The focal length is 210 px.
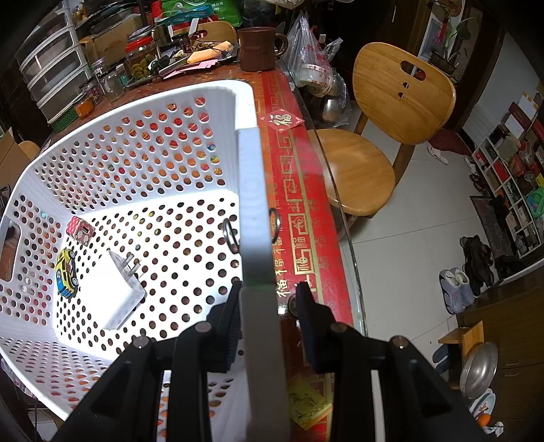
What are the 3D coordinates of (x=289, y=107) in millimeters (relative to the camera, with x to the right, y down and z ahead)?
(33, -213, 308)

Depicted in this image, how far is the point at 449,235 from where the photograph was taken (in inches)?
41.45

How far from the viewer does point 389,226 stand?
3.527 ft

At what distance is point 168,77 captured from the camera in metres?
0.391

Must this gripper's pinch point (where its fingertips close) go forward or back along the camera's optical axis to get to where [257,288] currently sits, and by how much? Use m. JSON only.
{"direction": "back", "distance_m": 0.069}

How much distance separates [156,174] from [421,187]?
1.636m

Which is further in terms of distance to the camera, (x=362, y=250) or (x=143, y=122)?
(x=362, y=250)

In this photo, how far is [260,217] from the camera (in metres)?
0.065

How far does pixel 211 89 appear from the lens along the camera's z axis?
4.79 inches

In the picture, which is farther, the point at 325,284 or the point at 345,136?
the point at 345,136

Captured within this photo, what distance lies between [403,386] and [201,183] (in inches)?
8.98

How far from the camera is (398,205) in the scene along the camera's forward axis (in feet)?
3.738

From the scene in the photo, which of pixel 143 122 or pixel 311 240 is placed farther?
pixel 311 240

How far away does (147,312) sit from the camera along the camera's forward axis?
15.7 cm

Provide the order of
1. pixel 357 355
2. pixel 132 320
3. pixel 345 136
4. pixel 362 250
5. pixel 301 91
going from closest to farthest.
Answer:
pixel 357 355, pixel 132 320, pixel 301 91, pixel 345 136, pixel 362 250

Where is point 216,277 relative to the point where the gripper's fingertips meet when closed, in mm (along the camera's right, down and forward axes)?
(-48, 2, 45)

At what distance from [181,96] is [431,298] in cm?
132.9

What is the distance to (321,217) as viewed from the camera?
0.702ft

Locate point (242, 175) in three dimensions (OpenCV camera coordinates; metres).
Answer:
(-0.010, -0.020, 0.071)

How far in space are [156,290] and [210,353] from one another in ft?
0.430

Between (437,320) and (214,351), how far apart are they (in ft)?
4.276

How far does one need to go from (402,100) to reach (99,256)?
91.5 cm

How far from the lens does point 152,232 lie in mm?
193

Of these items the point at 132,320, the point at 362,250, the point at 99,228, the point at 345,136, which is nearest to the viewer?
the point at 132,320

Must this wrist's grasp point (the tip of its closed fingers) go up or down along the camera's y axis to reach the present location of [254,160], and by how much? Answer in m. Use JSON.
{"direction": "up", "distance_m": 0.063}

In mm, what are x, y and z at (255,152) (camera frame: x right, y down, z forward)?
(-6, -31, 76)

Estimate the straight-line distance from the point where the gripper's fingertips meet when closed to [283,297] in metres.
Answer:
0.054
